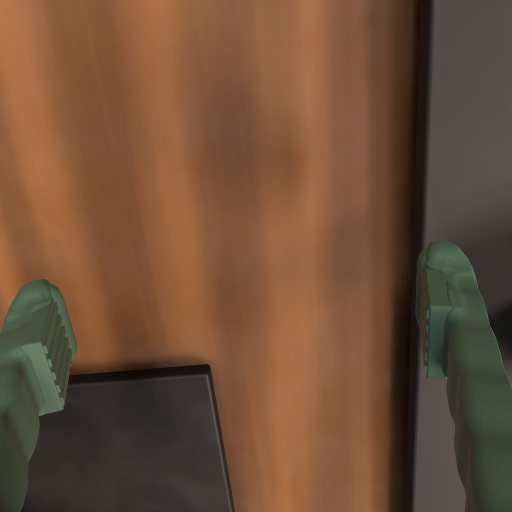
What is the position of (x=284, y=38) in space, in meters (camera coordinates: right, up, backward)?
(0.011, 0.086, -0.189)

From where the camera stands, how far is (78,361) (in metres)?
0.251

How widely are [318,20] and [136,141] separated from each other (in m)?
0.089

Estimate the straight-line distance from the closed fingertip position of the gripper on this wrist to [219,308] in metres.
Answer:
0.064

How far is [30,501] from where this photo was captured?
279mm

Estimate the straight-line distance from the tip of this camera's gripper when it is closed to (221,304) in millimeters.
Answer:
63

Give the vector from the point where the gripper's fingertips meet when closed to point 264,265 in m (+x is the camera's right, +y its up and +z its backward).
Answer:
(0.010, 0.011, -0.053)

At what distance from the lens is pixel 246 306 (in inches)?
9.35

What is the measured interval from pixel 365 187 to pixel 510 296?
0.079 m

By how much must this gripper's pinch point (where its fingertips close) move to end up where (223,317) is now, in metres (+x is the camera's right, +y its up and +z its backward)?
(-0.011, -0.015, -0.064)

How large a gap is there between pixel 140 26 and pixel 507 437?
183mm

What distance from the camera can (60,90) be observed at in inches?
7.78

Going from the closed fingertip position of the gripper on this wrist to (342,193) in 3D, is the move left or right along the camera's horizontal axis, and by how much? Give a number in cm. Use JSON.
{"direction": "right", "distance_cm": 4.4}

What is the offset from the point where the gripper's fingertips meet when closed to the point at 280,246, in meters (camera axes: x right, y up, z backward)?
(0.017, 0.020, -0.049)

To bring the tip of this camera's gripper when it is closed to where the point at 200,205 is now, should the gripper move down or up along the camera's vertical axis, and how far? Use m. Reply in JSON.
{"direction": "up", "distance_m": 0.039}

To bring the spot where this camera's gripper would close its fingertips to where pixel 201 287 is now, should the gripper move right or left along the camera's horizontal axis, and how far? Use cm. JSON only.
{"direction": "left", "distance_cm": 2.1}

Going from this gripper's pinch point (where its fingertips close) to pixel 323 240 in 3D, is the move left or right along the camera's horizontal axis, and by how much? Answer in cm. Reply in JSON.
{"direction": "right", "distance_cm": 3.7}

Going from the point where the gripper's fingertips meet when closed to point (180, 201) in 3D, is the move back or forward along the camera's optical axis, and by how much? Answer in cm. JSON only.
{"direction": "forward", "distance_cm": 4.0}

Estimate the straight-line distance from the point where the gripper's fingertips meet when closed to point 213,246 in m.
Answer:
0.055

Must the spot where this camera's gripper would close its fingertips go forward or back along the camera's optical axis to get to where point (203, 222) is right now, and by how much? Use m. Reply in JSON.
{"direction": "forward", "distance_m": 0.044}
